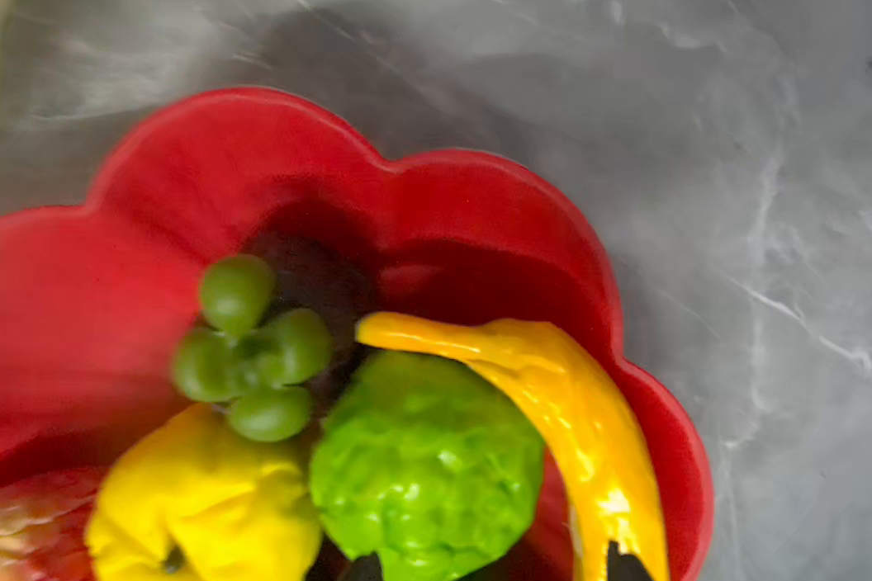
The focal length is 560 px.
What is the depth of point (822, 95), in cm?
20.4
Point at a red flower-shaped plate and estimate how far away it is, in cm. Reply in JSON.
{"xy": [56, 309], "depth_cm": 17.9}
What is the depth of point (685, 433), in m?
0.167
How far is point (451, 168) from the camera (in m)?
0.157
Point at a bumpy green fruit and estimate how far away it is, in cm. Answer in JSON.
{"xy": [431, 450], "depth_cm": 14.8}
